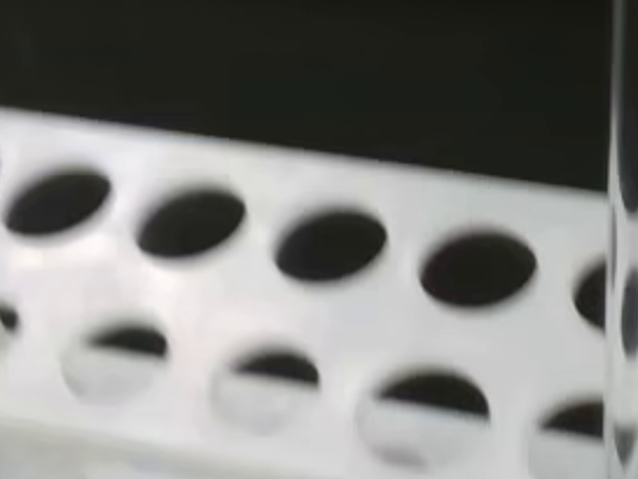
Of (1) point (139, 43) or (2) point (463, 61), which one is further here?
(1) point (139, 43)

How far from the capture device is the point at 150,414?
0.246 m

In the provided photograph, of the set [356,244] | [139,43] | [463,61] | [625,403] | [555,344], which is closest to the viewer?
[625,403]

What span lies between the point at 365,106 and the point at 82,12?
109mm

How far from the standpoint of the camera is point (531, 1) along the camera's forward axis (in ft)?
1.435

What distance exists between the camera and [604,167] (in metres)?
0.386

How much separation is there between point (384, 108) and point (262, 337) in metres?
0.175

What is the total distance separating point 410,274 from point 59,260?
67 millimetres

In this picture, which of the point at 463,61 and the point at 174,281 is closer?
the point at 174,281

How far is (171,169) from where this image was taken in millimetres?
286

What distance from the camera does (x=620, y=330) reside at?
0.207 m

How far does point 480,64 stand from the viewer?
1.384ft

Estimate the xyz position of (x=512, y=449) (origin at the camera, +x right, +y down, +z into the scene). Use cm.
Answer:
(3.1, 3.4, 22.8)

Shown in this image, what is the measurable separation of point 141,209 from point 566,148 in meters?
0.154

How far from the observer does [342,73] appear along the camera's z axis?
16.92 inches

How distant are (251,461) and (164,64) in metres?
0.232

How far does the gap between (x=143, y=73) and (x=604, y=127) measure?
0.472 ft

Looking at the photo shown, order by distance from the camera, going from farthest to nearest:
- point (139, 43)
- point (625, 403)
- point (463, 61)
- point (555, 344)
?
1. point (139, 43)
2. point (463, 61)
3. point (555, 344)
4. point (625, 403)

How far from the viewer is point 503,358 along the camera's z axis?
9.47 inches

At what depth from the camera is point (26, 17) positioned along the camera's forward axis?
0.473m

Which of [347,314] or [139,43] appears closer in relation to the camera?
[347,314]

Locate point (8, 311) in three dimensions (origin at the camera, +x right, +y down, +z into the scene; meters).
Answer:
(-0.060, 0.014, 0.286)

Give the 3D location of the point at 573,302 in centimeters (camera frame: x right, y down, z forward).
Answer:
(4.4, 1.1, 24.7)
